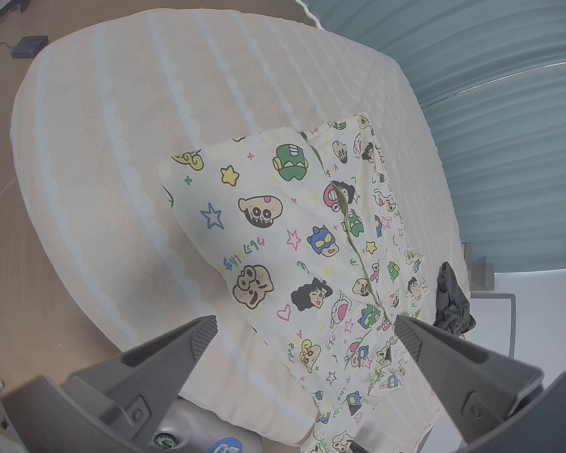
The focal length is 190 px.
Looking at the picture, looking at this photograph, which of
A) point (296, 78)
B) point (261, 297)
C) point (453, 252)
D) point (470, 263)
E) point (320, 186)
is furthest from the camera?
point (470, 263)

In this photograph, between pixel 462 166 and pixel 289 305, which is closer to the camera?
pixel 289 305

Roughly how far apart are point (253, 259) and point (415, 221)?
0.525 meters

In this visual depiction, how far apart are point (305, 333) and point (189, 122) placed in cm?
28.8

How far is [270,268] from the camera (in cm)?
20.9

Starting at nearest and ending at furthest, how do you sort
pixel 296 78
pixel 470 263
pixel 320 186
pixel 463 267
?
pixel 320 186 < pixel 296 78 < pixel 463 267 < pixel 470 263

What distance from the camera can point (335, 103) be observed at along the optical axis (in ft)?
1.113

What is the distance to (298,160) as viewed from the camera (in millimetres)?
236

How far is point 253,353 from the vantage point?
19.1cm

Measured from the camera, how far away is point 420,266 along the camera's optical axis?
0.453 m

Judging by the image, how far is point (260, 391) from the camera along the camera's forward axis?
188 mm

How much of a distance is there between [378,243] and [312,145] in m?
0.213

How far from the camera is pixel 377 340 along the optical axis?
1.016ft

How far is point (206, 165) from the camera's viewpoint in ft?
0.621

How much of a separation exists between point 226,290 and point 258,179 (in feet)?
0.417

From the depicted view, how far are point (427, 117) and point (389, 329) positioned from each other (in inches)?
57.65

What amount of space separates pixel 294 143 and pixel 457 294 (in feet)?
2.769

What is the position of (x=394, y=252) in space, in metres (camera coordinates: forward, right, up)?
(0.378, 0.246, -0.059)

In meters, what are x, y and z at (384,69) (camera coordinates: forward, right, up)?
(0.582, 0.405, 0.661)

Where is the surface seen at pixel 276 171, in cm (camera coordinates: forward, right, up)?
(23.6, -0.9, 6.9)

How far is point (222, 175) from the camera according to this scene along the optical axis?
0.198m

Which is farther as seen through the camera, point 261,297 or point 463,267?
point 463,267

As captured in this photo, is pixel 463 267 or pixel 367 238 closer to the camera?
pixel 367 238
